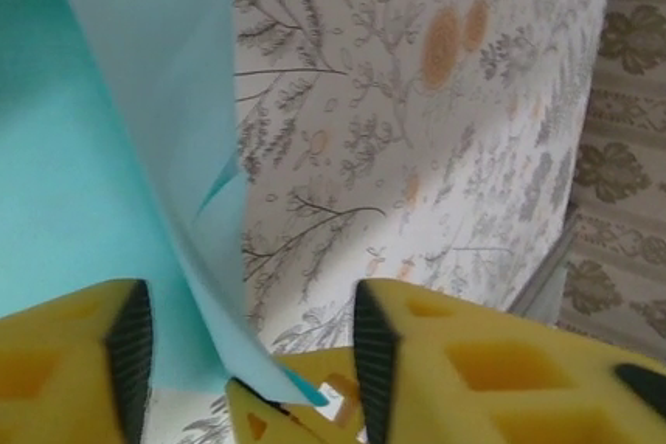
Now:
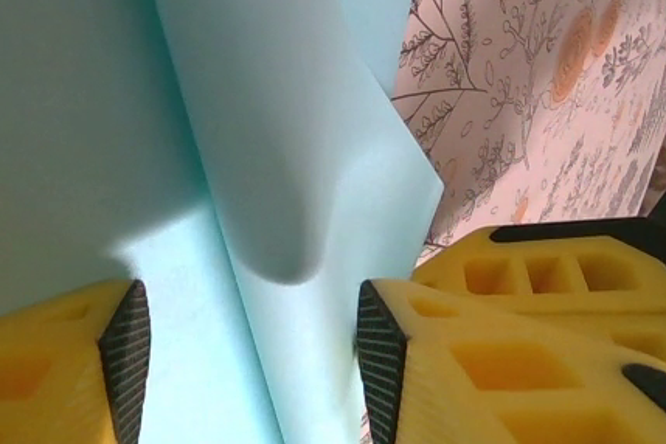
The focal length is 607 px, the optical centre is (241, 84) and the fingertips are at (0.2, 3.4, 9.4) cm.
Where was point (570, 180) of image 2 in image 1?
[467, 164]
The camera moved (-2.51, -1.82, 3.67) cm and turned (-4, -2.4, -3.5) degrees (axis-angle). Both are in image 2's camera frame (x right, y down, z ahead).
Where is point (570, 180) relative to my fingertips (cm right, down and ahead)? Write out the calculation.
Match in image 1: (467, 164)
Lens distortion: small
Corrected for the turn = (467, 164) rotated by (4, 2.4, 3.5) degrees = (490, 137)
Shift in x = 490 - 570 = -80 px
Pixels from centre = 490 - 241 = 249 px
Depth = (focal length * move right - pixels from centre * move ahead) / shift = (607 * (-2.51) - 249 * 3.67) / (-80) = (-1523.57 - 913.83) / (-80) = -2437.4 / (-80) = 30.5 cm
Right of the camera ~ 16.8 cm
Down from the camera ~ 4.9 cm
Offset = (right, down, depth) - fingertips = (16.8, 4.9, 30.5) - (0.2, 3.4, 9.4) = (16.6, 1.5, 21.1) cm
Is that point where the fingertips would close? no
